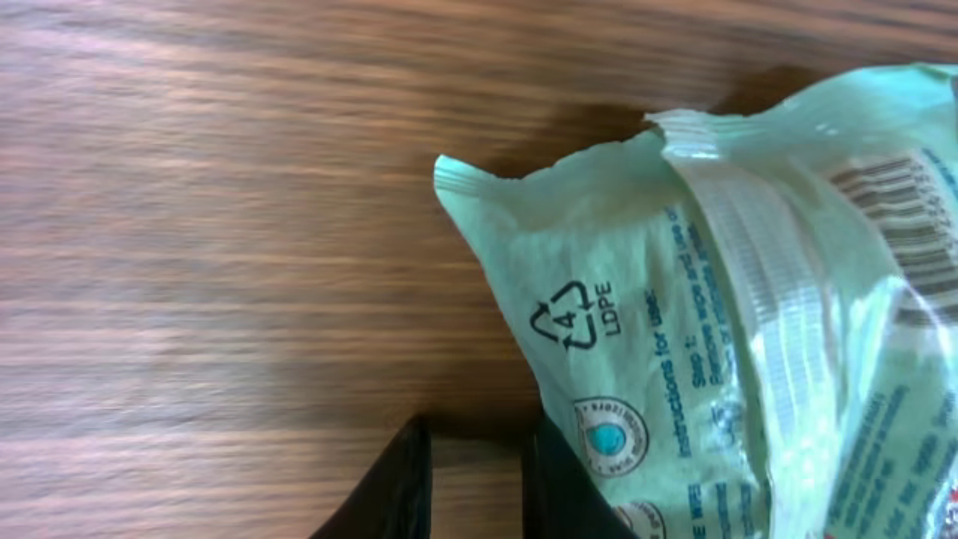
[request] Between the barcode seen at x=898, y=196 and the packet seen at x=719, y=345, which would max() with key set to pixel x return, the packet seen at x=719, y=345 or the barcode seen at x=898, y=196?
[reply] the barcode
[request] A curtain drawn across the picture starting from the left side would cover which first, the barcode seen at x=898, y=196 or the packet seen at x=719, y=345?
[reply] the packet
